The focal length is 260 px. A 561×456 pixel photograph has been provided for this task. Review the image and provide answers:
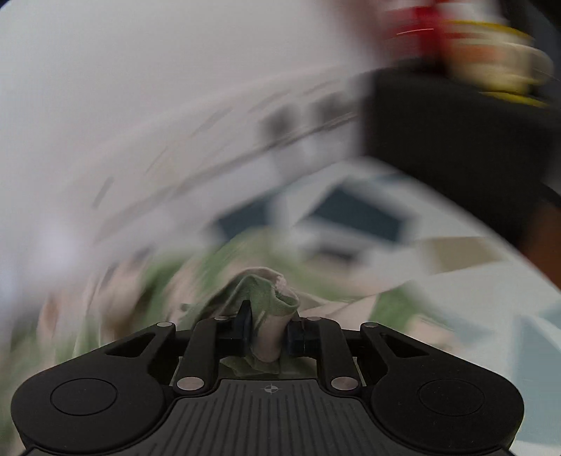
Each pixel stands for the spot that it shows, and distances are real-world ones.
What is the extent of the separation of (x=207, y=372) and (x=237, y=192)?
33.5 cm

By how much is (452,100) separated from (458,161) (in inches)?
2.78

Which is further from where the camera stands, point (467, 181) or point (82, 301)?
point (82, 301)

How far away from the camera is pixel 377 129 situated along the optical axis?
1.069 feet

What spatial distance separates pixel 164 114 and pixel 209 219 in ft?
0.490

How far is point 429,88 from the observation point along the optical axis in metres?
0.218

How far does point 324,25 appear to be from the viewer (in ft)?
0.962

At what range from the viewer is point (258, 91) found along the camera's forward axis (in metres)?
0.314

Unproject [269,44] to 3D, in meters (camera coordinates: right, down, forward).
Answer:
(0.005, -0.270, 0.284)

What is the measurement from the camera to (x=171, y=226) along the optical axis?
0.357 m

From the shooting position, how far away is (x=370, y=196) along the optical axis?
302 millimetres

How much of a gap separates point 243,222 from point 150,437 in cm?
28.9

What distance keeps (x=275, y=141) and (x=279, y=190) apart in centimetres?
7.4

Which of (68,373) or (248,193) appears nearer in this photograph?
(68,373)

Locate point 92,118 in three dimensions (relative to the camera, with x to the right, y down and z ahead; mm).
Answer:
(-205, -151, 240)

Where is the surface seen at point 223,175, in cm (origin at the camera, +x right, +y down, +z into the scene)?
(-5.8, -9.6, 35.5)

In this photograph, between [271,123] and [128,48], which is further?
[271,123]

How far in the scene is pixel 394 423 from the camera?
41 millimetres

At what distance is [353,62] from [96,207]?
44.3cm

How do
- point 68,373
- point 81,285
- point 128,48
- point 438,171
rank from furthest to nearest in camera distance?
point 81,285, point 438,171, point 128,48, point 68,373

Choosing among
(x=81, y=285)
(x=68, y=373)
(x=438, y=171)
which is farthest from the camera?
(x=81, y=285)

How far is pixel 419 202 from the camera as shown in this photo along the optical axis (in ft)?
0.900

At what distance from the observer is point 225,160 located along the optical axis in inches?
13.61
